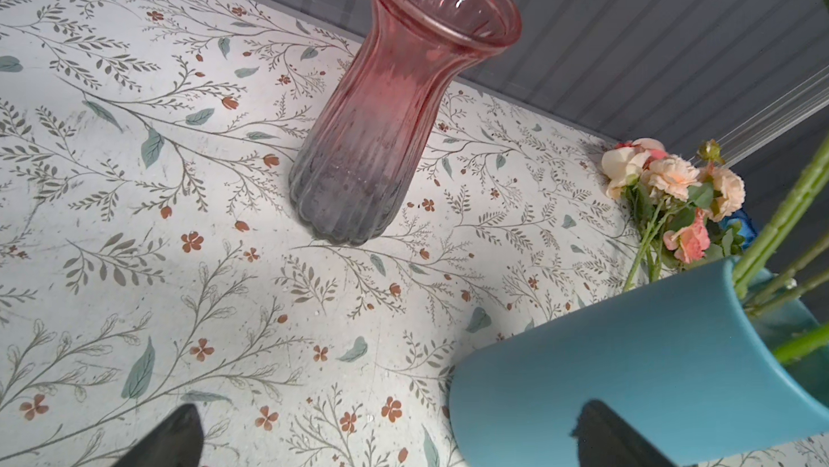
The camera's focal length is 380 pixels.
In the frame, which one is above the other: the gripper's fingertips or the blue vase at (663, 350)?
the blue vase at (663, 350)
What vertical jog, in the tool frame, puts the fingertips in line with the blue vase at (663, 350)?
down: 4.6 cm
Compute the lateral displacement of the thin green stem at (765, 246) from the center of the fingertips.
right: 16.5 cm
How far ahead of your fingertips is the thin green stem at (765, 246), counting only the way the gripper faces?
about 7.9 cm
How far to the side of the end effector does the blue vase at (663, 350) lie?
right: 12.5 cm
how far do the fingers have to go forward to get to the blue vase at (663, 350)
about 6.5 cm
